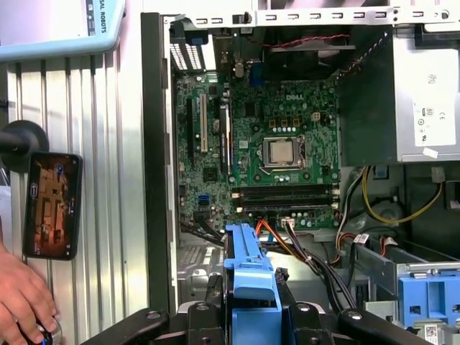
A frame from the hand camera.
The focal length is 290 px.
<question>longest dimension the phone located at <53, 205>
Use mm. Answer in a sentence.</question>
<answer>It measures roughly 164 millimeters.</answer>
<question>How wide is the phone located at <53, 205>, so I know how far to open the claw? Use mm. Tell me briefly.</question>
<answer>Probably around 82 millimeters.</answer>
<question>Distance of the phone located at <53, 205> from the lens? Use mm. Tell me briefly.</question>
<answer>Estimated at 435 millimeters.</answer>
